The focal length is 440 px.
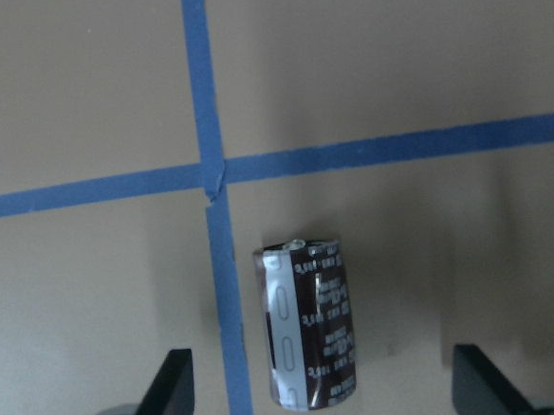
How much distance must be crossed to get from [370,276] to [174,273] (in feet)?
0.26

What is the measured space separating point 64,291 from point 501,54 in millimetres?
197

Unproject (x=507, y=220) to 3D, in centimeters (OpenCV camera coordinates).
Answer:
(8.0, 0.4, 15.1)

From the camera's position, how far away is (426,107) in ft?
0.51

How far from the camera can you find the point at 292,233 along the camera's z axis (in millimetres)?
169

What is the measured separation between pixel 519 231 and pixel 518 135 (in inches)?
1.32

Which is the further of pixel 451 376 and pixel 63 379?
pixel 63 379

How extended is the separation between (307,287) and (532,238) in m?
0.08

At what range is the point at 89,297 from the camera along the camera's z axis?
191 mm

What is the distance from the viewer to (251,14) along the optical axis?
169mm

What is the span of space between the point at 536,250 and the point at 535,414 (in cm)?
6.2

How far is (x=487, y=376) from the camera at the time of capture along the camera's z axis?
12.3 centimetres

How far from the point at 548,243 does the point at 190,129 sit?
138 mm

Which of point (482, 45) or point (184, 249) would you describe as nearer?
point (482, 45)

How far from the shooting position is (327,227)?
0.544 feet

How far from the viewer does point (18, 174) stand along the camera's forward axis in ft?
0.65

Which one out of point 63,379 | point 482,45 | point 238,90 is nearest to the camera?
point 482,45

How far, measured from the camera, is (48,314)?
0.642 feet

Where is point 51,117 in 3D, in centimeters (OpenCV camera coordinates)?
(-9.8, -3.9, 19.2)

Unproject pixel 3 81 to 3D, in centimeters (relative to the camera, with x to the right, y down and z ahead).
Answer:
(-12.2, -5.7, 19.7)

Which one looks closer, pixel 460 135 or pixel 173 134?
pixel 460 135

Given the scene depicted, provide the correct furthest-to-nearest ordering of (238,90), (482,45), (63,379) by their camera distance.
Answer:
(63,379), (238,90), (482,45)

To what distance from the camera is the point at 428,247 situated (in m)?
0.16
